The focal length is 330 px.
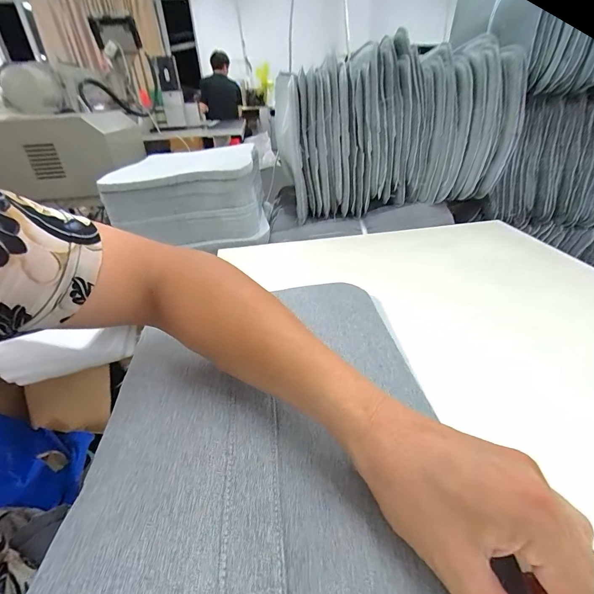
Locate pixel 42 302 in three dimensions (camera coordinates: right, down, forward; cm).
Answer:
(-16.4, 0.4, 21.5)

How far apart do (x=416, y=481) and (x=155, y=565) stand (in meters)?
0.147

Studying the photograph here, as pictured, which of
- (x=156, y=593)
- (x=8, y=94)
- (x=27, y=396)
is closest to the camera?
(x=156, y=593)

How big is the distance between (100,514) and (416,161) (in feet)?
2.170

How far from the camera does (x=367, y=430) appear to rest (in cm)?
17.9

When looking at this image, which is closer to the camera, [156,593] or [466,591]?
[466,591]

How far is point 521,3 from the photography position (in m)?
0.576

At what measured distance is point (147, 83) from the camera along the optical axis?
1.697 metres

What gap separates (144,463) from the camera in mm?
235

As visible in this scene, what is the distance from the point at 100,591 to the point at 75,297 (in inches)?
6.66

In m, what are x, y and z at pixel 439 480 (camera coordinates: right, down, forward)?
(0.066, 0.085, 0.154)

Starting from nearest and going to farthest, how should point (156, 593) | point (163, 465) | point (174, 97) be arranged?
point (156, 593)
point (163, 465)
point (174, 97)

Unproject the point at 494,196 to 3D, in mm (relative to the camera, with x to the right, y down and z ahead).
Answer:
(411, -210, 695)

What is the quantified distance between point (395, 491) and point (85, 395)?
2.902 feet

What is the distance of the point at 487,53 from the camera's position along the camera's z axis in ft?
1.764

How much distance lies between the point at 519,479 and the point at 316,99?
602 millimetres

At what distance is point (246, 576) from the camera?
17.5 centimetres

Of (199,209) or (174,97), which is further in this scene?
(174,97)

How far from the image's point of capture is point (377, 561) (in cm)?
17.4

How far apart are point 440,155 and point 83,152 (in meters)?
1.007

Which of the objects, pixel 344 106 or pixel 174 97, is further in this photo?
pixel 174 97

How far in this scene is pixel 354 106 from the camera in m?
0.580

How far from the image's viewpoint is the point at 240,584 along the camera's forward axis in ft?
0.566
